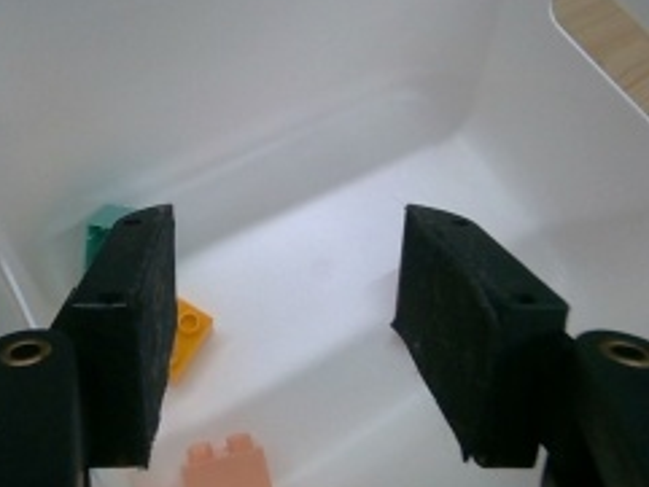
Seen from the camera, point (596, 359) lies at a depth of 0.07 metres.
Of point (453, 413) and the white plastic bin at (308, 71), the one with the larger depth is the white plastic bin at (308, 71).
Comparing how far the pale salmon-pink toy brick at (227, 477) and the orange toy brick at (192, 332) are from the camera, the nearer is the pale salmon-pink toy brick.
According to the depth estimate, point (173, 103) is 0.24 metres from the camera.
